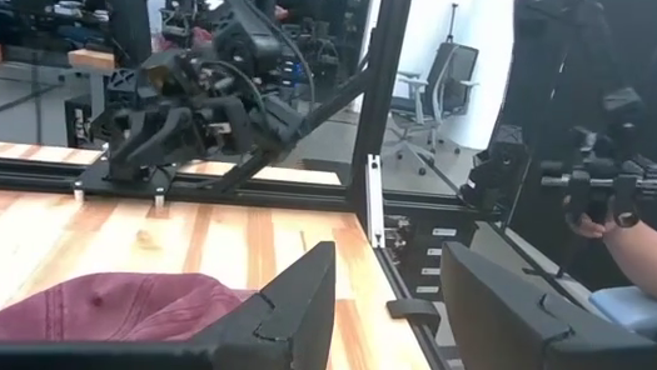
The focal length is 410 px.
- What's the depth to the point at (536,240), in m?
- 2.574 metres.
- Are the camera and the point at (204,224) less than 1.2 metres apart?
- Yes.
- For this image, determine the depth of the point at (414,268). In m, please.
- 0.751 metres.
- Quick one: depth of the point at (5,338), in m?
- 0.278 metres.
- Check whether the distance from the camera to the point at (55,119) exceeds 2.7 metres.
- Yes.
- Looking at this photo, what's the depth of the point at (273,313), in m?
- 0.067 metres.
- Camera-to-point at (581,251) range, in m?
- 2.194 metres.
